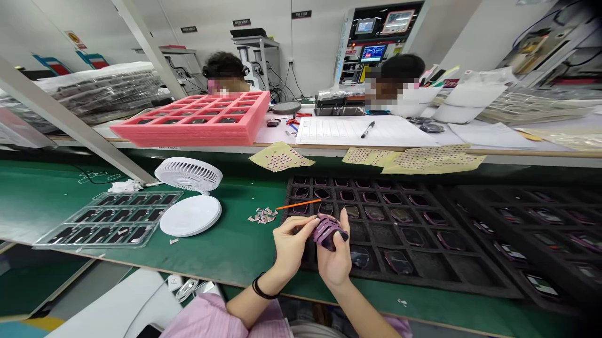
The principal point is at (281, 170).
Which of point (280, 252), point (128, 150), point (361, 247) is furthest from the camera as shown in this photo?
point (128, 150)

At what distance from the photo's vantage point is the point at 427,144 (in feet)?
1.046

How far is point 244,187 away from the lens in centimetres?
58.1

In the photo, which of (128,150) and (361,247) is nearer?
(361,247)

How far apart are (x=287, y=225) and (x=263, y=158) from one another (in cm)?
24.8

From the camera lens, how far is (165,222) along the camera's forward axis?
41.8 centimetres

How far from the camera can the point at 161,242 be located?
0.405m

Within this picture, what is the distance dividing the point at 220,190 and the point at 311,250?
15.83 inches

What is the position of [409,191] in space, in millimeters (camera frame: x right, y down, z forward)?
(407, 89, 476)

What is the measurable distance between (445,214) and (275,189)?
1.604ft

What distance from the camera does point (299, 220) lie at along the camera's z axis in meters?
0.276

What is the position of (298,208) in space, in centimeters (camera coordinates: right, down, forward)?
(4.8, 14.8, 44.0)

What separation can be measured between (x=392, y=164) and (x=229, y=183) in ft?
1.851

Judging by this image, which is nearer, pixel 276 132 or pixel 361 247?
pixel 361 247

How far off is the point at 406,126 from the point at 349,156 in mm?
196

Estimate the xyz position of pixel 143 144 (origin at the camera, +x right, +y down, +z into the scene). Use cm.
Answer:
(-35.3, -8.7, 38.0)

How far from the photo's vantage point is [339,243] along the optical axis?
9.22 inches

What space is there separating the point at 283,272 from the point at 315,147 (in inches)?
12.74

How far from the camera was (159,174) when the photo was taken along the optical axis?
1.287ft

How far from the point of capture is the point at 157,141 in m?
0.364

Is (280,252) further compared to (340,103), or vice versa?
(340,103)

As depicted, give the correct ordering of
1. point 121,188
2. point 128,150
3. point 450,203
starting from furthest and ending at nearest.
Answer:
point 128,150 → point 121,188 → point 450,203

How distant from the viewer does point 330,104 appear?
493 millimetres
